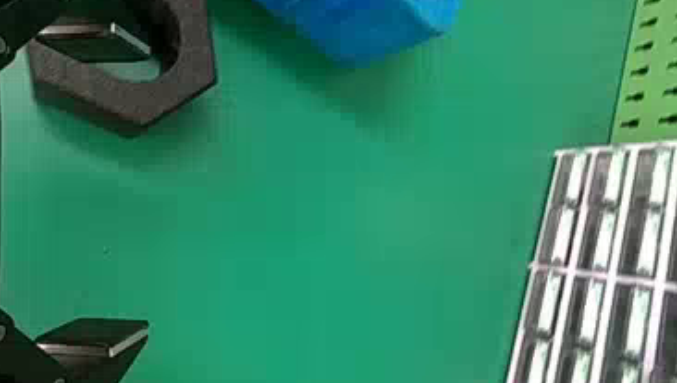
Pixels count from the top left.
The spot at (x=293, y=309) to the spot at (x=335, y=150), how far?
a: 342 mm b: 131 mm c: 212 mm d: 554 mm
b: 131 mm
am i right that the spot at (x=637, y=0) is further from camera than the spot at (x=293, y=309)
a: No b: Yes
b: Yes
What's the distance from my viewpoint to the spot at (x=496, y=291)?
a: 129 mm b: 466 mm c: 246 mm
b: 466 mm
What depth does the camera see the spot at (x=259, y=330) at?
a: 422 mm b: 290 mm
b: 290 mm
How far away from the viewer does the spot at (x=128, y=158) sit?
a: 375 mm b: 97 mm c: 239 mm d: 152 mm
c: 239 mm
